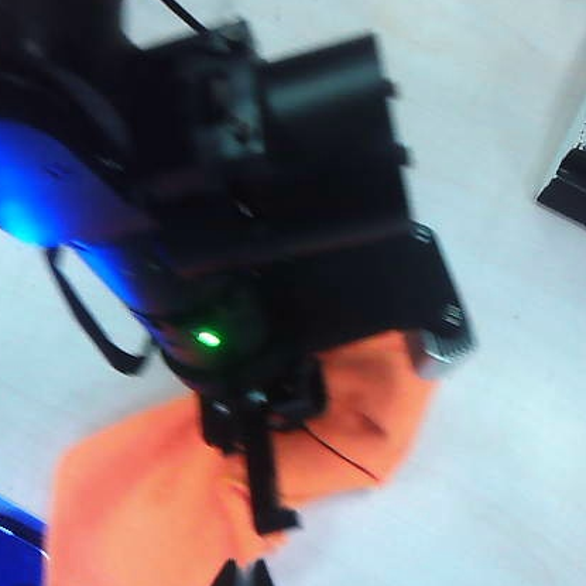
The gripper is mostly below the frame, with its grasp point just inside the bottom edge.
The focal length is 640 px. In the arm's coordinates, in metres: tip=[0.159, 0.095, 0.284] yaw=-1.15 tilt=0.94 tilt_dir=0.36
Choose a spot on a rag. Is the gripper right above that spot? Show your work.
Rag: pixel (141, 524)
Where the gripper would land: (245, 577)
Gap right in the image ≈ -0.057 m
Gap up in the image ≈ 0.025 m
Image right, in the arm's axes = (cos(yaw), sin(yaw)) = (cos(-1.15), sin(-1.15)) = (0.408, -0.913)
Image up, in the arm's axes = (-sin(yaw), cos(yaw)) = (0.913, 0.408)
Move = gap right × image right + gap up × image up = -0.057 × (0.408, -0.913) + 0.025 × (0.913, 0.408) = (0.000, 0.062) m
Goal = tip + move = (0.159, 0.095) + (0.000, 0.062) = (0.159, 0.157) m
Length of the move = √(0.000² + 0.062²) = 0.062 m
Lined up (within 0.02 m)? 0.062 ≥ 0.02, so no
